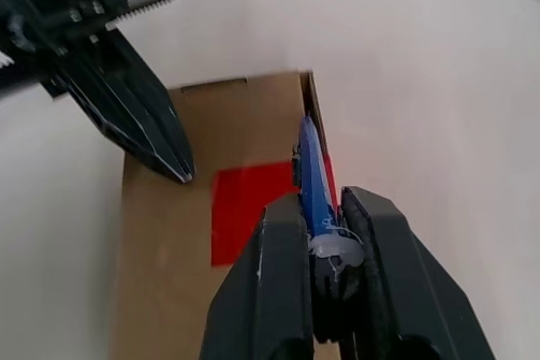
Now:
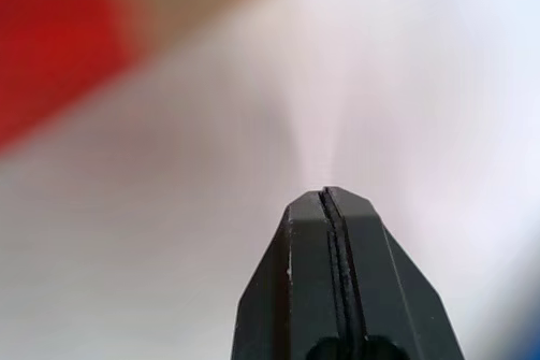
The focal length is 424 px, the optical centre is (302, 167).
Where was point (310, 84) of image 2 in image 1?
[447, 243]
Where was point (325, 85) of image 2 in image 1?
[456, 243]
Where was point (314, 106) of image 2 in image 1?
[450, 256]
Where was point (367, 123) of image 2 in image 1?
[484, 263]
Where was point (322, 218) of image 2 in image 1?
on the gripper
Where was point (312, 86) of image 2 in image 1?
[448, 244]
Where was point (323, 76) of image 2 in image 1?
[454, 238]
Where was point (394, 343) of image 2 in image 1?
on the gripper
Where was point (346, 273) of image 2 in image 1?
on the gripper
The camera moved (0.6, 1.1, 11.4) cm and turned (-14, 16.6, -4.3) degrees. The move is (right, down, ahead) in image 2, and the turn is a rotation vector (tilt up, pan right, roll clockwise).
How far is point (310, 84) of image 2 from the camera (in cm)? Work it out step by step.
Match in image 1: (447, 243)
Lens distortion: small
Corrected for the turn = (447, 243) rotated by (14, -16.6, 4.3) degrees = (315, 142)
Disparity in y = 142 - 84 = 58 px
Pixels from centre = 142 - 167 = -25 px
Depth = (focal length * move down - pixels from centre * move ahead) / disparity = (424 * 1.1 - (-25) * 11.4) / 58 = (466.4 - (-285)) / 58 = 751.4 / 58 = 13.0 cm
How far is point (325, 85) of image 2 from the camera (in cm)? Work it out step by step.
Match in image 1: (456, 243)
Lens distortion: small
Corrected for the turn = (456, 243) rotated by (14, -16.6, 4.3) degrees = (323, 143)
Disparity in y = 143 - 85 = 58 px
Pixels from centre = 143 - 167 = -24 px
Depth = (focal length * move down - pixels from centre * move ahead) / disparity = (424 * 1.1 - (-24) * 11.4) / 58 = (466.4 - (-273.6)) / 58 = 740 / 58 = 12.8 cm
